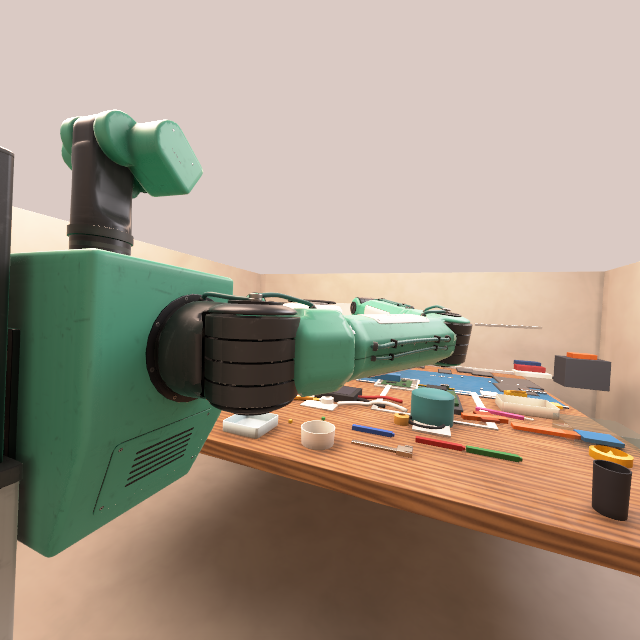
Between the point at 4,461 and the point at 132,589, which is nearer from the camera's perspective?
the point at 4,461

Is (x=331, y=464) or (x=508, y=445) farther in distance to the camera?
(x=508, y=445)

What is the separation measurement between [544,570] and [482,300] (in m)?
1.919

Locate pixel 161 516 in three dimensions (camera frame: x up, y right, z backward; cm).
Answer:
(-106.9, -86.2, -156.3)

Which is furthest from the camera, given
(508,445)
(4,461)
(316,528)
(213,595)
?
(316,528)

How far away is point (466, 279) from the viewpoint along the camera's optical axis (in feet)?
8.794

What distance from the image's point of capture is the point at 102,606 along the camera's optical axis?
1082 millimetres

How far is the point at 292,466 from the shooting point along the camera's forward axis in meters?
0.737

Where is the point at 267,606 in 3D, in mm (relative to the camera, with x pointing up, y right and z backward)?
(-1108, -203, -1111)

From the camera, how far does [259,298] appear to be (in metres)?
0.342

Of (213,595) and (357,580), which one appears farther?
(357,580)

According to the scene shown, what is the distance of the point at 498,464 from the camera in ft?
2.513

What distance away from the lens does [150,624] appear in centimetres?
102.8

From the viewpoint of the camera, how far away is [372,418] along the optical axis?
1070 millimetres

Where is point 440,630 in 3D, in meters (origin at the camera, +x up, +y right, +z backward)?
(-1.140, 0.442, -1.055)

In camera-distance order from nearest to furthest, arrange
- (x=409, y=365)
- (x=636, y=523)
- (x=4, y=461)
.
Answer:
(x=4, y=461), (x=409, y=365), (x=636, y=523)

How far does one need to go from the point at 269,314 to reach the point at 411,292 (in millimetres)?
2752

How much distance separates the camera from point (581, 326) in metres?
2.371

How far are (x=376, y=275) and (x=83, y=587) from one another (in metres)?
2.839

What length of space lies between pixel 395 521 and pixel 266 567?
0.740m

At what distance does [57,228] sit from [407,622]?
8.146 ft

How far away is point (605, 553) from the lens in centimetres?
51.2

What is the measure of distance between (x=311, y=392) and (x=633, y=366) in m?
2.652
